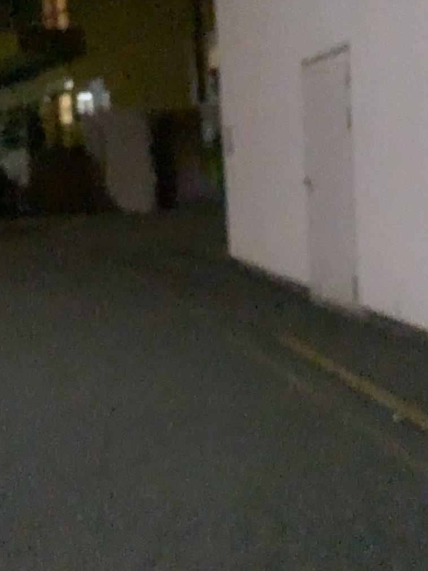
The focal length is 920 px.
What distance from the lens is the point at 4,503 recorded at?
3727 mm

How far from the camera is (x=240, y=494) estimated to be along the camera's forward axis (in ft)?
12.3

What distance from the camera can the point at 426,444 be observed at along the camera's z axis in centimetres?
431

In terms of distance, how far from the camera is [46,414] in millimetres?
4950

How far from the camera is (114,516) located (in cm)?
356

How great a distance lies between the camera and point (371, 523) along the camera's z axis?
3.44 meters

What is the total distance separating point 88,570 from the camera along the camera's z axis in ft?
10.2

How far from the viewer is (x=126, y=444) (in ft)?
14.5
